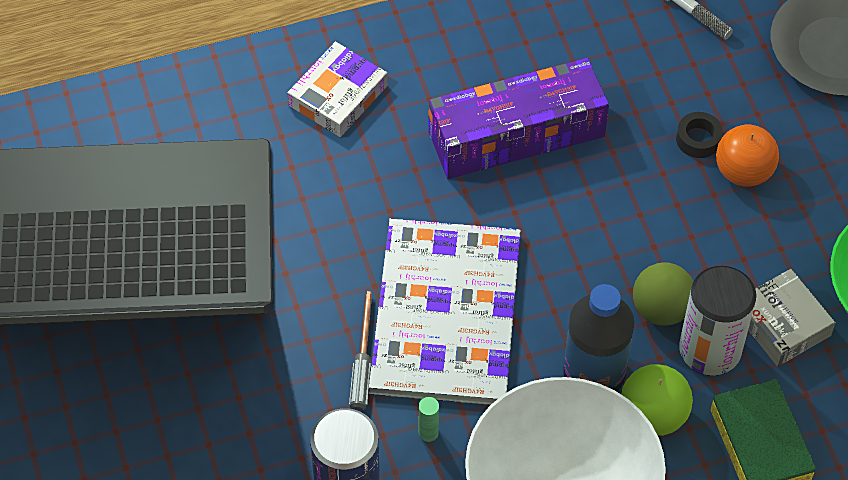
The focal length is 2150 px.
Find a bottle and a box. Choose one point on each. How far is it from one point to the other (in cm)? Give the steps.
Bottle: pixel (599, 338), depth ≈ 214.2 cm
Box: pixel (788, 318), depth ≈ 225.5 cm
Gap in the image plane ≈ 20.9 cm
Depth gap = 225.5 − 214.2 = 11.3 cm
Straight-line distance = √(gap in the image plane² + depth gap²) = √(20.9² + 11.3²) = 23.8 cm
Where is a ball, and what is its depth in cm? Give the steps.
Pixel: (662, 293)
Opposite edges: (654, 323), (667, 263)
Span in the image = √((667 − 654)² + (323 − 263)²) = 61 px
True span ≈ 6.4 cm
Depth = focal length × true span ÷ span in the image = 2150 × 6.4 ÷ 61 = 225.6 cm
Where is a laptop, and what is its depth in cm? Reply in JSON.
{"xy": [135, 231], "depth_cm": 233.1}
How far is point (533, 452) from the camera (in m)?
2.198
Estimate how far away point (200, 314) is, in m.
2.088
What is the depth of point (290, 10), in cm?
346.4
